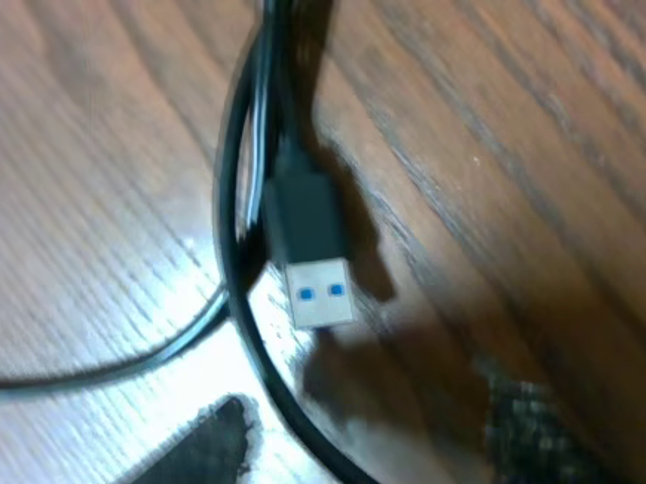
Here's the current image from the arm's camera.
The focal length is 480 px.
### Tell me the actual length of the black USB plug at pixel <305, 230>.
3.6 centimeters.

### Judging by the image, how wide do you think the black USB plug at pixel <305, 230> is?
1.6 centimeters.

### Range to the black USB plug at pixel <305, 230>?
9.4 centimeters.

